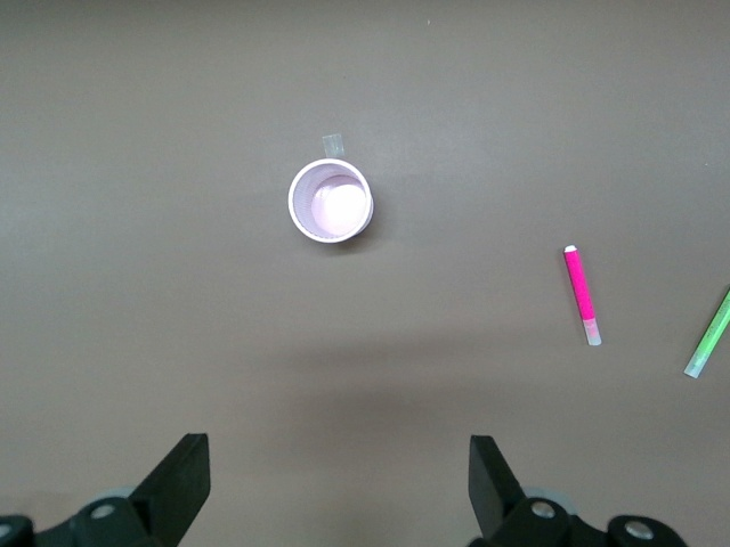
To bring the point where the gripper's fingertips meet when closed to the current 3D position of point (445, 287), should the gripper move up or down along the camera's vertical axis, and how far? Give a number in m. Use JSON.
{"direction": "up", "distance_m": 0.050}

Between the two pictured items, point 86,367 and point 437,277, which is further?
point 86,367

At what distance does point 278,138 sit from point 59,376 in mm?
454

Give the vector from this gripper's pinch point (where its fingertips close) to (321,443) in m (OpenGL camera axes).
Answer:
(-0.055, -0.165, -0.441)

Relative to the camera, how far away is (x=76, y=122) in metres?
0.580

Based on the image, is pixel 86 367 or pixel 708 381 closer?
pixel 708 381

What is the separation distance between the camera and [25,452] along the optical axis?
63.2 centimetres

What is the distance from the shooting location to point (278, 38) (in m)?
0.554

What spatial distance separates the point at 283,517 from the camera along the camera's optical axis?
2.033ft

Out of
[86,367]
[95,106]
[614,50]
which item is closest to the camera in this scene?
[614,50]

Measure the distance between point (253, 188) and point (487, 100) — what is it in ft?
1.037

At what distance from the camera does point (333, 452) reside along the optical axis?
23.83 inches

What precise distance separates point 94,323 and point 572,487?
689 mm

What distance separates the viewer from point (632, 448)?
579mm

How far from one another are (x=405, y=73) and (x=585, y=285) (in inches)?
13.76

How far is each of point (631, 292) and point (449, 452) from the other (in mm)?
316

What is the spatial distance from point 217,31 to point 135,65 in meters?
0.117

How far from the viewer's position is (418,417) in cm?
59.3

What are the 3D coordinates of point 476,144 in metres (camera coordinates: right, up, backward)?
(0.135, 0.169, -0.553)

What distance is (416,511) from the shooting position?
607 millimetres

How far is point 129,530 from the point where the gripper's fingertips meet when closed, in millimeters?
80

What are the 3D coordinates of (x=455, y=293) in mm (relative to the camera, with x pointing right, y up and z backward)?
(113, -19, -574)

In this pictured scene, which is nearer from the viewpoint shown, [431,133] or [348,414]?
[431,133]

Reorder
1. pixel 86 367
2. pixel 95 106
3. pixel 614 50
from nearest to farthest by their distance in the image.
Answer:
pixel 614 50
pixel 95 106
pixel 86 367

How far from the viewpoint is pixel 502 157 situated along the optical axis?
553 millimetres

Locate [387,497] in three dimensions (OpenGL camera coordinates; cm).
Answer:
(2.6, -30.3, -60.7)

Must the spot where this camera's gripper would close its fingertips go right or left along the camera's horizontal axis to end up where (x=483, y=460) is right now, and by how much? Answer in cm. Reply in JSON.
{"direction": "right", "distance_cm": 4.4}
